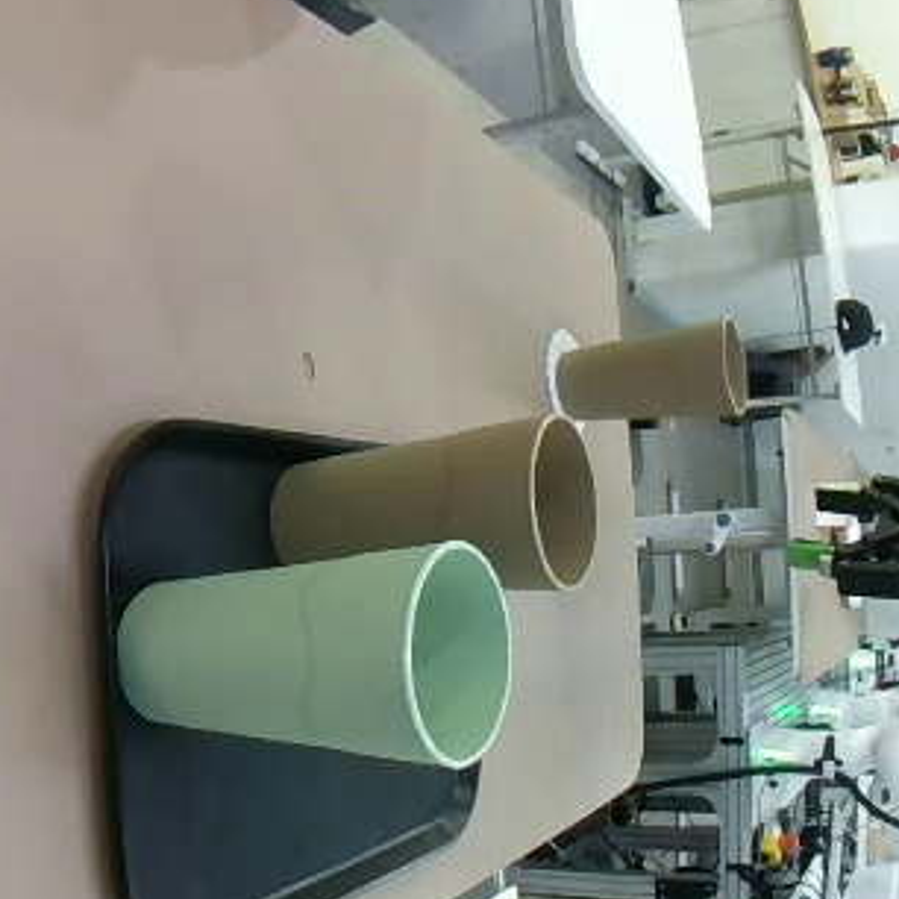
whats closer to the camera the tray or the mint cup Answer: The mint cup
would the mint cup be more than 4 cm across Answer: Yes
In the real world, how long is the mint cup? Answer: Approximately 17.1 cm
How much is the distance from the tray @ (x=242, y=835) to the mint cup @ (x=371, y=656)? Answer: Approximately 19.9 cm
